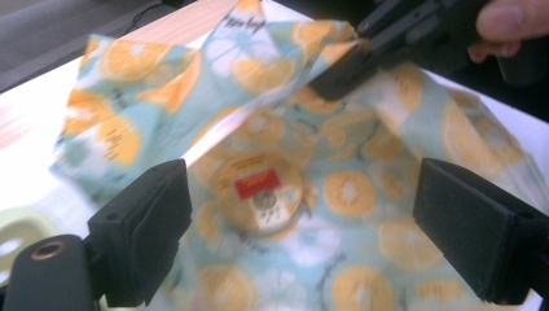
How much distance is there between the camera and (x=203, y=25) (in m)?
0.43

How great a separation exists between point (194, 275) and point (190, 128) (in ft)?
0.35

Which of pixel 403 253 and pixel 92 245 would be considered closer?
pixel 92 245

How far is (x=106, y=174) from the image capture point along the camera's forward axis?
0.556 ft

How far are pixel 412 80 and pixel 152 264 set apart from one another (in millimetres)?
175

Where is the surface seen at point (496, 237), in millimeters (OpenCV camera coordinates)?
(51, 19, 64)

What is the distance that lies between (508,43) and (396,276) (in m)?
0.17

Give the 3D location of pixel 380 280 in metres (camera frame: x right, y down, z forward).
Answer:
(0.080, 0.095, 0.213)

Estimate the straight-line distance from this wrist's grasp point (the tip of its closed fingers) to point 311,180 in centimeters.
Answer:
14.6

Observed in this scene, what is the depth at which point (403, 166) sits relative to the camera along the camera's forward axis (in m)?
0.27

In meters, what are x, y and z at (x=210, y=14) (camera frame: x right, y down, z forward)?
(-0.104, -0.227, 0.451)

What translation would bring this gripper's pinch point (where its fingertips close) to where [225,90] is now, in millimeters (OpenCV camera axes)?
(-39, -47, 55)

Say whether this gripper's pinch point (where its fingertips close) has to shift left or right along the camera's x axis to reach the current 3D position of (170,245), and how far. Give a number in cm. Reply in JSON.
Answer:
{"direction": "left", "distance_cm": 3.9}

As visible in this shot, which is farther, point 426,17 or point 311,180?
point 311,180

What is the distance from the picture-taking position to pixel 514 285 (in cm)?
6.4

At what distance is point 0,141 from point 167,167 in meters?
0.31

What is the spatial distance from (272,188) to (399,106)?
0.371 feet

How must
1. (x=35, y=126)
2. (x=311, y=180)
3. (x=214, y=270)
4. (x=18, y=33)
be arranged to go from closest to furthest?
(x=214, y=270)
(x=311, y=180)
(x=35, y=126)
(x=18, y=33)

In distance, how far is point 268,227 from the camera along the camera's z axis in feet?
0.71

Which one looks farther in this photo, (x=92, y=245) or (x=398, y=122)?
(x=398, y=122)

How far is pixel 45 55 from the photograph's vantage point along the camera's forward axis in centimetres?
130.8

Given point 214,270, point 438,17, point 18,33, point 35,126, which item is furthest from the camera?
point 18,33

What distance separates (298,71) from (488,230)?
0.13m

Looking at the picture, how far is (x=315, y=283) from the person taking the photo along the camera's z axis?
208 millimetres

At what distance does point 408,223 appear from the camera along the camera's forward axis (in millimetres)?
238

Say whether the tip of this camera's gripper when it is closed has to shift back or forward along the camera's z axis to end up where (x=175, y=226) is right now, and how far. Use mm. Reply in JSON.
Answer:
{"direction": "back", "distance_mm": 32}

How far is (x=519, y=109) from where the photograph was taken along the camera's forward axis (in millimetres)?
342
